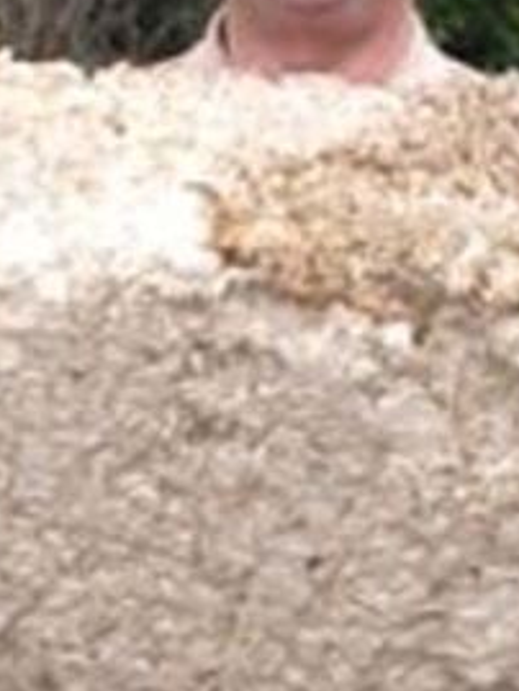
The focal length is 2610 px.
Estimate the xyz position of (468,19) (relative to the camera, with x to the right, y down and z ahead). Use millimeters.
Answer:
(863, -1343, 10862)

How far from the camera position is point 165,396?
57.1 inches

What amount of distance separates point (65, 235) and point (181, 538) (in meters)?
0.19

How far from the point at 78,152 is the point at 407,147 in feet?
0.62

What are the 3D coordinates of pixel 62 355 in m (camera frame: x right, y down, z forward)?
(-0.11, 0.01, 1.44)

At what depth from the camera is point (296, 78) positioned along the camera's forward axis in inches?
65.5

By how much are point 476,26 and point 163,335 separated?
9.61 meters

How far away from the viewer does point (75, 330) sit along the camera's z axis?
1438 millimetres

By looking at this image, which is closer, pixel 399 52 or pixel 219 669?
pixel 219 669

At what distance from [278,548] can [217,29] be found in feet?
1.73

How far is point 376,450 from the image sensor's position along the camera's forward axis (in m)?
1.44

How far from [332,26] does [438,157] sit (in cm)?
29

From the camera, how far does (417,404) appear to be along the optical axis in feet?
4.71

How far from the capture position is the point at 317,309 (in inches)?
56.2

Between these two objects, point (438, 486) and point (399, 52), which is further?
point (399, 52)

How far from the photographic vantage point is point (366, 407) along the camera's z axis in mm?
1435

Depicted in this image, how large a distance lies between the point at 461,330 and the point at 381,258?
0.06 metres

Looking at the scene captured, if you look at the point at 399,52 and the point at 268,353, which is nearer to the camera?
the point at 268,353

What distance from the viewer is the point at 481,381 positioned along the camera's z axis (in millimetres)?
1439

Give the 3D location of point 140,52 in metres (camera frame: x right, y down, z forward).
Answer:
(-0.47, -1.16, 10.45)

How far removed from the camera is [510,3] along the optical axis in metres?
11.0
